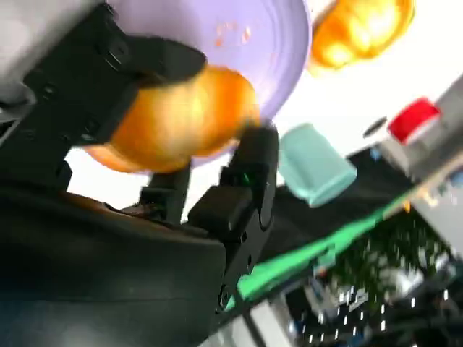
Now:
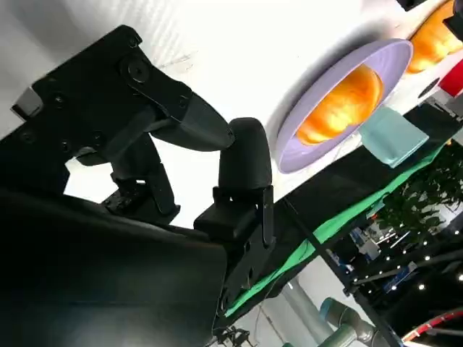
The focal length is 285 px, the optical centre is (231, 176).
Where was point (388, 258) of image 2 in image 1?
[345, 319]
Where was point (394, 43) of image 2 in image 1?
out of view
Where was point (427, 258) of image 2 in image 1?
[382, 323]
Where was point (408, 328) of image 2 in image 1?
out of view
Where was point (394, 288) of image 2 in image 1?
out of view
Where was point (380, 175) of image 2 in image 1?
[324, 224]
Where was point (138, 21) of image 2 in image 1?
out of view
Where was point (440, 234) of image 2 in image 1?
[397, 303]
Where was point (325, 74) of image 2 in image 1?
out of view
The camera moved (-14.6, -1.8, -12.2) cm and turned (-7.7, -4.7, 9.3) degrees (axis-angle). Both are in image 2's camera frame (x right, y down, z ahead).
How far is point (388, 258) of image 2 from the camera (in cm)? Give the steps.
Same point in image 1: (345, 319)
Lens distortion: small
Corrected for the turn = (345, 319) rotated by (7.7, 4.7, -9.3) degrees = (385, 257)
Parallax in x = 385 - 388 = -3 px, too small to triangulate
Depth by eye ≈ 456.0 cm
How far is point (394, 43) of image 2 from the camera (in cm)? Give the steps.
Same point in image 1: out of view, so can't triangulate
Depth by eye ≈ 26.1 cm
